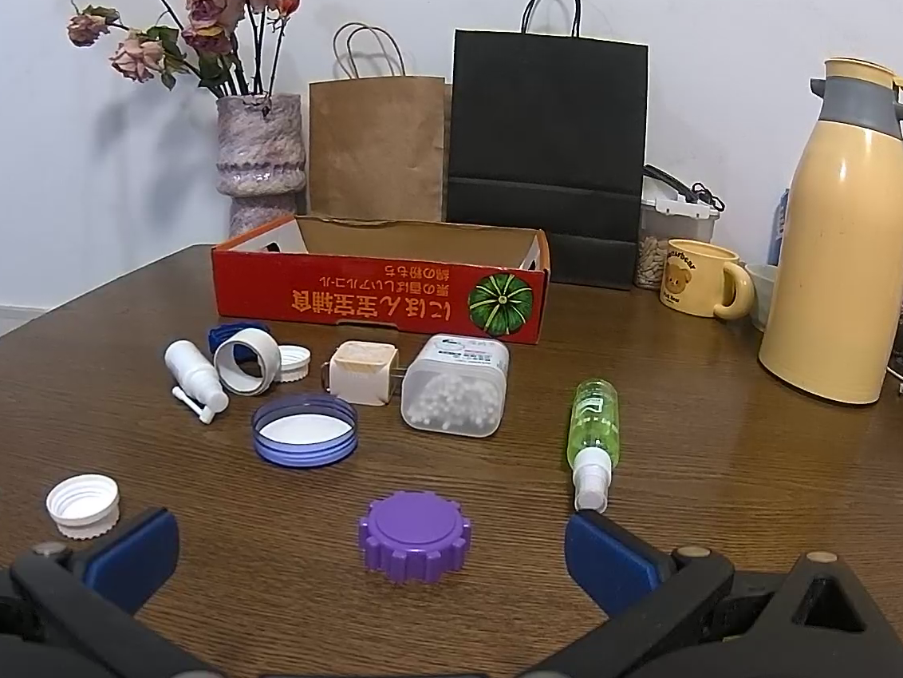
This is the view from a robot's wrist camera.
**Question:** Suppose you trimmed away the right half of the picture. Would most of the yellow bear mug at x=707, y=281 remain? Format: JSON
**Answer:** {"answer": "no"}

**Question:** If the purple cap at x=410, y=533 tows the yellow bear mug at x=707, y=281 behind it, which way is the pair heading in the image, left or right? Format: JSON
**Answer:** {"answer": "left"}

**Question:** To get the purple cap at x=410, y=533 sharp after focusing on the yellow bear mug at x=707, y=281, would the focus have to move farther out? Format: JSON
**Answer:** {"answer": "no"}

